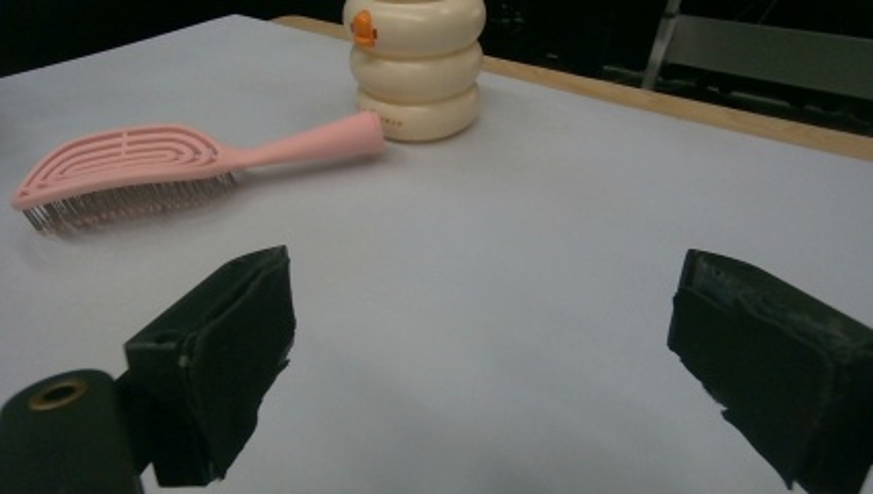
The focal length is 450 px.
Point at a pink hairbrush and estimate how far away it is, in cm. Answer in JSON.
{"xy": [134, 169], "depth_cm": 26.1}
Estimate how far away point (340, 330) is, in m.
0.21
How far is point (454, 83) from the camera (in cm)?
31.8
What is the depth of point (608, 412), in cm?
18.3
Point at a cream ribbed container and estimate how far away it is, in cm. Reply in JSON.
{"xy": [416, 52], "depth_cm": 29.8}
